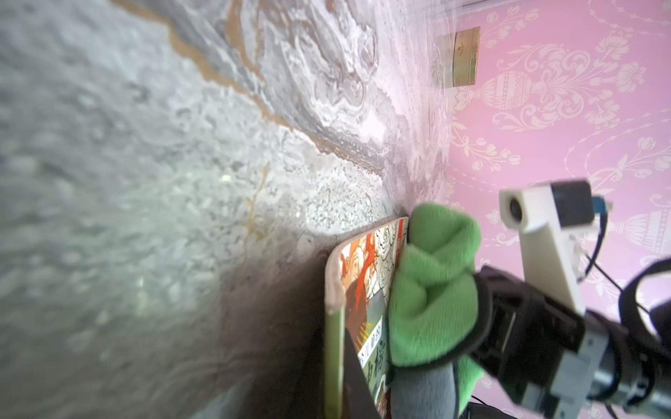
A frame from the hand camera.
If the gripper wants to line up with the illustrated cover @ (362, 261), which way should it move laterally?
right
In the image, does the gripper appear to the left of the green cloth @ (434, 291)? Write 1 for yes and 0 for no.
1
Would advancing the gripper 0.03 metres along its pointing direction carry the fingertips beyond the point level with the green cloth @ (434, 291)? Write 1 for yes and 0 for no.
0
